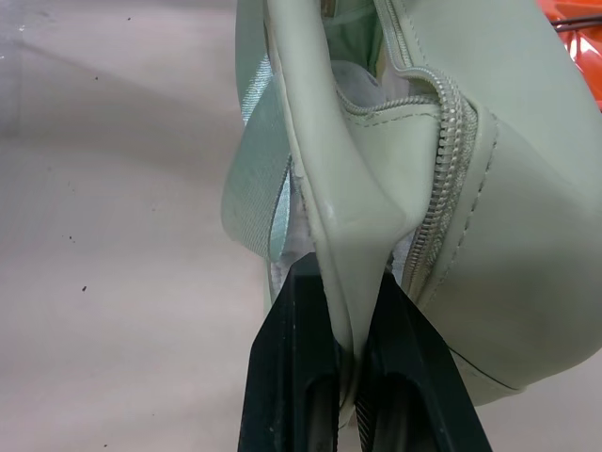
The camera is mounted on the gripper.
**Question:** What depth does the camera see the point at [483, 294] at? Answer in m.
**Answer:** Depth: 0.082m.

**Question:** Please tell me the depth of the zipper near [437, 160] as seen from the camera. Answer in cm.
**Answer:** 6.8cm or so.

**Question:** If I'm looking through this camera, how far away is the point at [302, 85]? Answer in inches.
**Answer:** 2.7in, roughly.

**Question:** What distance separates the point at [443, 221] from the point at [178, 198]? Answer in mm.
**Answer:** Just about 192mm.

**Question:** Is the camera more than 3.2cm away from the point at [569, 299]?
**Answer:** Yep.

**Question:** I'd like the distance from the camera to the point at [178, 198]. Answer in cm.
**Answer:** Estimated at 23.3cm.

